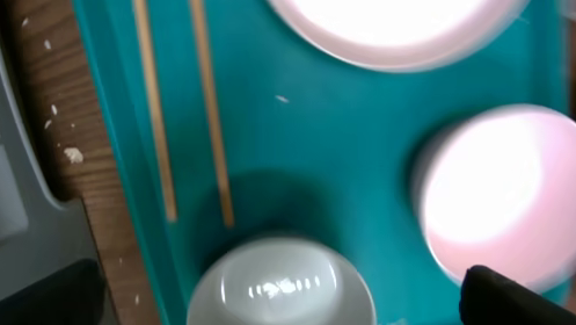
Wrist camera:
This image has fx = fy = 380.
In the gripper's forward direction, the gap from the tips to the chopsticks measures 17 cm.
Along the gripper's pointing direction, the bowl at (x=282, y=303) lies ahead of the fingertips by 13 cm.
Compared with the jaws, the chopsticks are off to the left.
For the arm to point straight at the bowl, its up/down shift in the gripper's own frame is 16 cm down.
